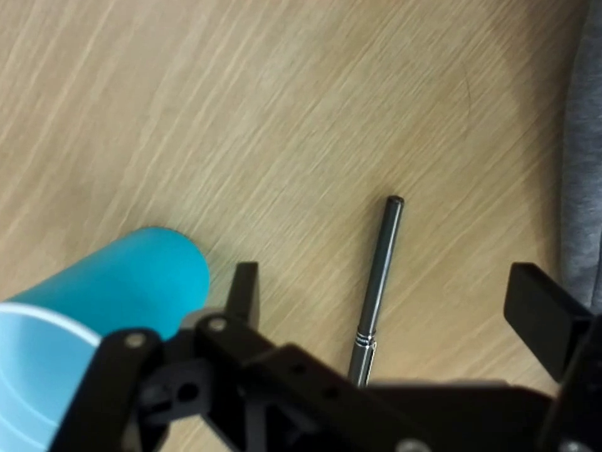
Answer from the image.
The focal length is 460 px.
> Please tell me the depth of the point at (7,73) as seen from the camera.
Roughly 246 millimeters.
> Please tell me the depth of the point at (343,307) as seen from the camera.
Roughly 271 millimeters.
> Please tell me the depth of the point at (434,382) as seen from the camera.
Roughly 282 millimeters.
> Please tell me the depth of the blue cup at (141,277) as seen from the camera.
Roughly 213 millimeters.
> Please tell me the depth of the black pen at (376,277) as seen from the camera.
Roughly 252 millimeters.
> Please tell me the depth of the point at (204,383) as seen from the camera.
Roughly 115 millimeters.
